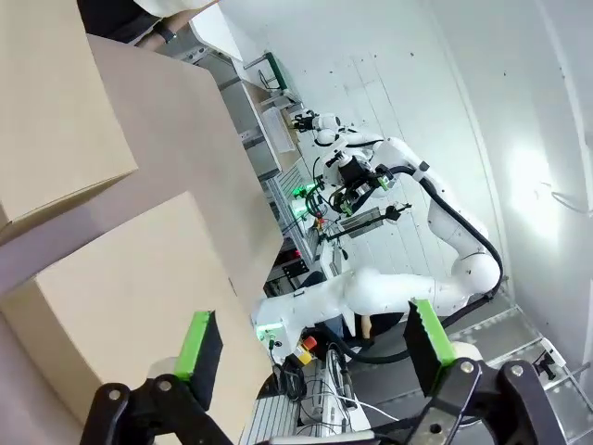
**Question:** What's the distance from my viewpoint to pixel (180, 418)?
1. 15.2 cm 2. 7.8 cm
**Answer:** 2

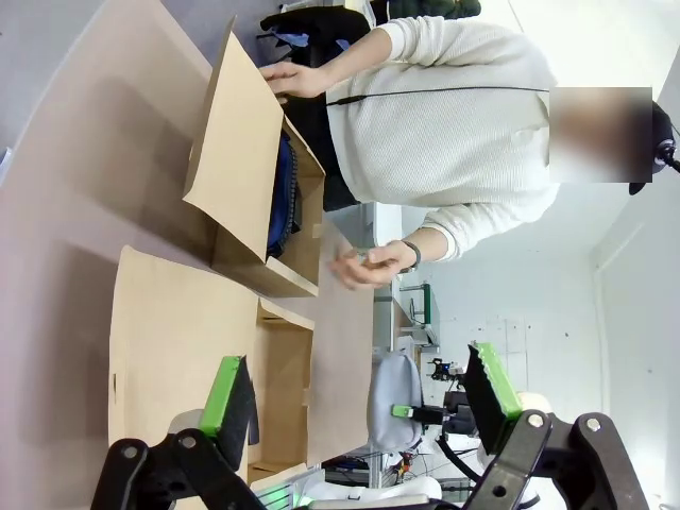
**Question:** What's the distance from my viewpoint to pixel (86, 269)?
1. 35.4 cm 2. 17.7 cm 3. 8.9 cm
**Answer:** 1

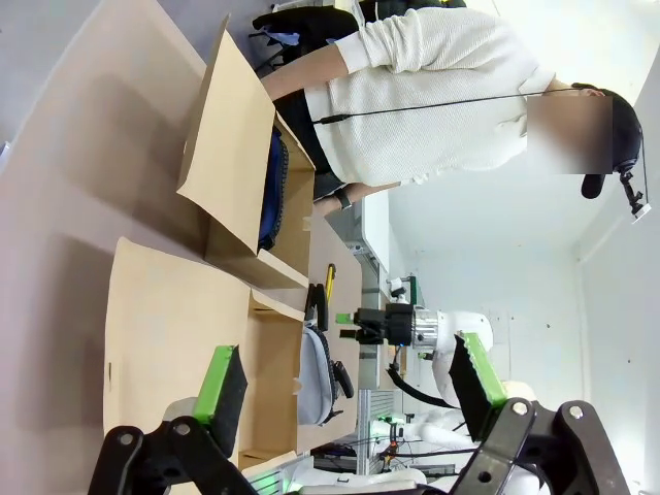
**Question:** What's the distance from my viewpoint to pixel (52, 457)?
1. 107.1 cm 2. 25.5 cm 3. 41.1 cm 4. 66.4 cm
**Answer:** 2

